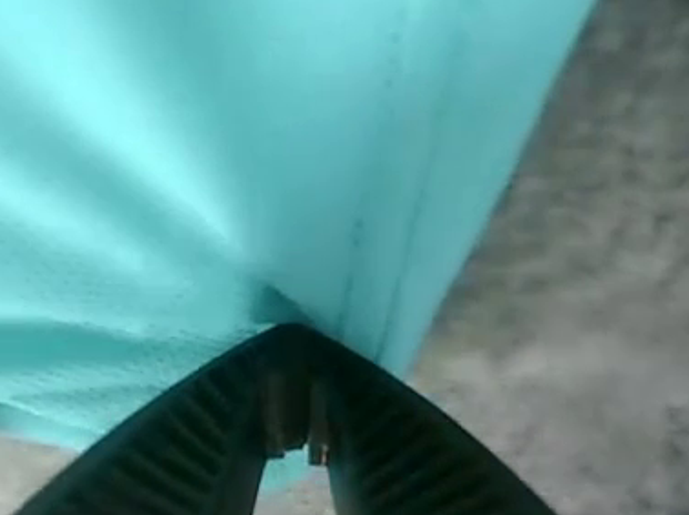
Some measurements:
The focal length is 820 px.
Taking depth into account, what's the distance between the surface at x=511, y=423 and the surface at x=669, y=75?
about 6.3 cm
Find which of the surface at x=405, y=0 and the surface at x=511, y=423 lies farther from the camera.
the surface at x=511, y=423
distance camera the surface at x=380, y=39
about 8.7 cm
Judge whether the surface at x=669, y=75 lies more than 10 cm away from the camera.
no
Work out how far the surface at x=642, y=39 is from the camera's viewpoint.
about 8.4 cm
